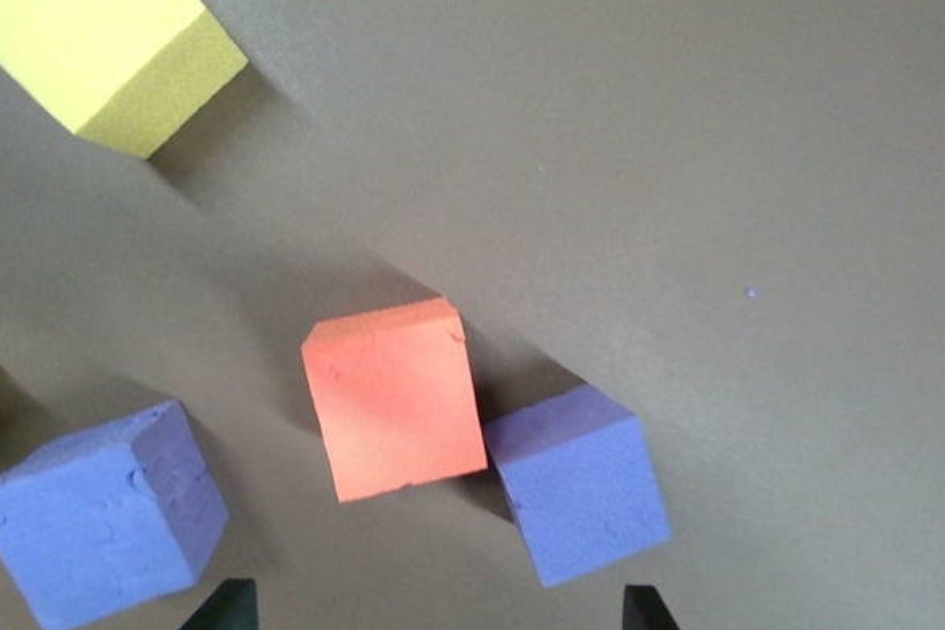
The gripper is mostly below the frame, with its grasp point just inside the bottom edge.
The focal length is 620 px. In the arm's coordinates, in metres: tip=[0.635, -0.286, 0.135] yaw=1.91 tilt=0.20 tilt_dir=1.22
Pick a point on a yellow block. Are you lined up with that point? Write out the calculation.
Yellow block: at (119, 63)
Spot straight below the gripper: (413, 451)
Error right in the image ~ -0.088 m
Error up in the image ~ 0.155 m
Image right, in the arm's axes = (cos(yaw), sin(yaw)) = (cos(1.91), sin(1.91)) = (-0.333, 0.943)
Image up, in the arm's axes = (-sin(yaw), cos(yaw)) = (-0.943, -0.333)
Move = error right * image right + error up * image up = -0.088 * (-0.333, 0.943) + 0.155 * (-0.943, -0.333) = (-0.117, -0.135) m
New position = tip + move = (0.635, -0.286) + (-0.117, -0.135) = (0.518, -0.421) m
Distance to move = sqrt((-0.117)**2 + (-0.135)**2) = 0.179 m
Lined up (within 0.02 m)? 0.179 >= 0.02, so no
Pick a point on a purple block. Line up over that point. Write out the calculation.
Purple block: at (568, 454)
Spot straight below the gripper: (413, 451)
Error right in the image ~ 0.060 m
Error up in the image ~ 0.014 m
Image right, in the arm's axes = (cos(yaw), sin(yaw)) = (cos(1.91), sin(1.91)) = (-0.333, 0.943)
Image up, in the arm's axes = (-sin(yaw), cos(yaw)) = (-0.943, -0.333)
Move = error right * image right + error up * image up = 0.060 * (-0.333, 0.943) + 0.014 * (-0.943, -0.333) = (-0.033, 0.052) m
New position = tip + move = (0.635, -0.286) + (-0.033, 0.052) = (0.602, -0.234) m
Distance to move = sqrt((-0.033)**2 + 0.052**2) = 0.062 m
Already lined up (within 0.02 m)? 0.062 >= 0.02, so no
